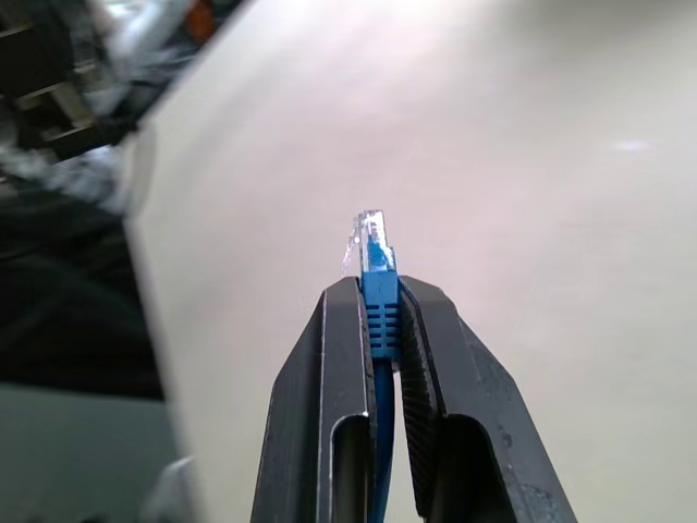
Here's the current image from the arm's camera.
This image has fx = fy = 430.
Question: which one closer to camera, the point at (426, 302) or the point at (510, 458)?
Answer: The point at (510, 458) is closest.

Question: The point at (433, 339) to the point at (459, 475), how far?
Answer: Best guess: 2.0 cm.

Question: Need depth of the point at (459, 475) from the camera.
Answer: Roughly 6.3 cm from the viewpoint.

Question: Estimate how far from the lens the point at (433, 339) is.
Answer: Depth: 7.1 cm.

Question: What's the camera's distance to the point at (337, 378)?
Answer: I'd say 6.4 cm.

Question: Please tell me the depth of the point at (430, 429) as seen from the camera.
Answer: Estimated at 6.2 cm.

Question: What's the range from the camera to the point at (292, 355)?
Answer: I'd estimate 7.2 cm.

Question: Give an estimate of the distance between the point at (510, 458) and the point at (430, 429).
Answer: About 1.1 cm, straight-line.

